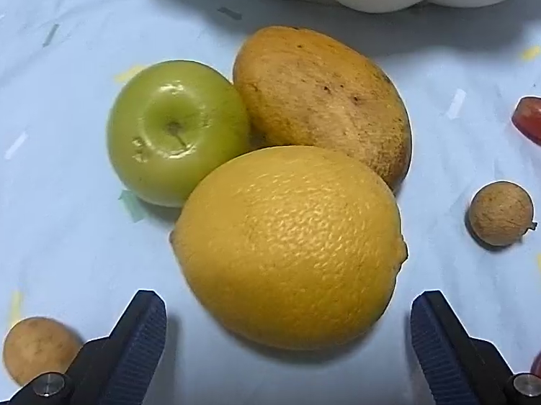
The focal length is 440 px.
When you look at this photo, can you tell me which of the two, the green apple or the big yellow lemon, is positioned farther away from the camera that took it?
the green apple
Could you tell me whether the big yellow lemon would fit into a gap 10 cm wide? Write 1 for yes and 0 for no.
1
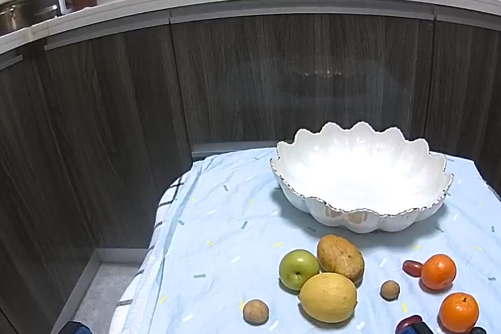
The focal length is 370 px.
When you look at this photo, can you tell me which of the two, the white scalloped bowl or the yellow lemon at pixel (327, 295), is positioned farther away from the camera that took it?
the white scalloped bowl
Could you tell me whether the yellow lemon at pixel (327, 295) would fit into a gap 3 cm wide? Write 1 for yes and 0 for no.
0
